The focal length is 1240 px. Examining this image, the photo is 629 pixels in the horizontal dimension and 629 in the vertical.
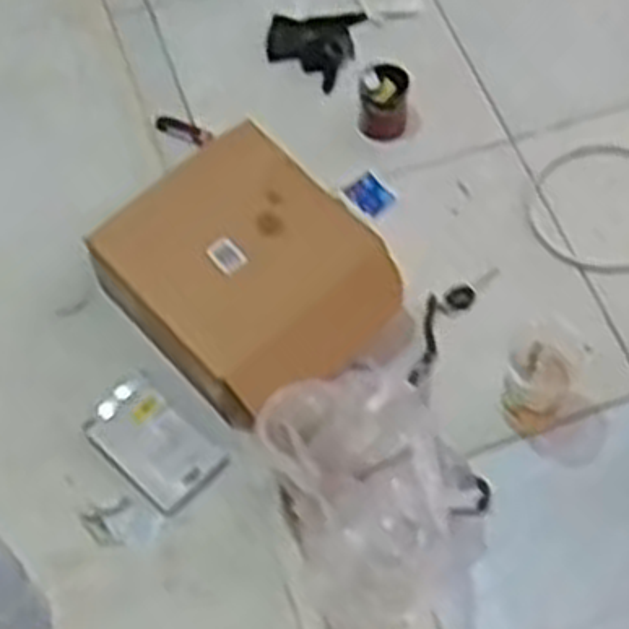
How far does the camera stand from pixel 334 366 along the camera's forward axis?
1.442m

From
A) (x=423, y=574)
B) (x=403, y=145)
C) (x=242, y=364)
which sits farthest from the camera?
(x=403, y=145)

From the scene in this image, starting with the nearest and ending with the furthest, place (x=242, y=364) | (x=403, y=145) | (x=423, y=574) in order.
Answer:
(x=423, y=574), (x=242, y=364), (x=403, y=145)

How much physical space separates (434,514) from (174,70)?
2.531 ft

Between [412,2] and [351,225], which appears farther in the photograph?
[412,2]

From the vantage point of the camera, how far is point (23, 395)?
1495 millimetres

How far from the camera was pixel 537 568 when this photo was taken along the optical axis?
1.418 meters

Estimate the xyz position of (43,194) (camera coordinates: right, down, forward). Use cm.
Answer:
(-35.5, -15.8, 163.0)

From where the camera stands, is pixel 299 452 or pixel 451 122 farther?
pixel 451 122

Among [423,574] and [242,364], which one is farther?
[242,364]

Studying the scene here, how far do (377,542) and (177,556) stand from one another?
269mm

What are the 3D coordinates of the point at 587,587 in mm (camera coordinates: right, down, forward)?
(310, 308, 1415)

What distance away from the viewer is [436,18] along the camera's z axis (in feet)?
5.759

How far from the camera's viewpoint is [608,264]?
5.179ft

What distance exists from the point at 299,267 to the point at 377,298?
0.098 m

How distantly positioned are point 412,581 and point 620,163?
26.29 inches

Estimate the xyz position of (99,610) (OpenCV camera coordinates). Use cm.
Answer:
(-22.9, 31.6, 136.5)

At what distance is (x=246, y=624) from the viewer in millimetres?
1362

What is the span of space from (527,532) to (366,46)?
730mm

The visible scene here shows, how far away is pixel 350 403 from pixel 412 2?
753mm

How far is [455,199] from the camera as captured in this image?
1610mm

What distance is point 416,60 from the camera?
1.705 m

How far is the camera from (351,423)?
123.9 cm
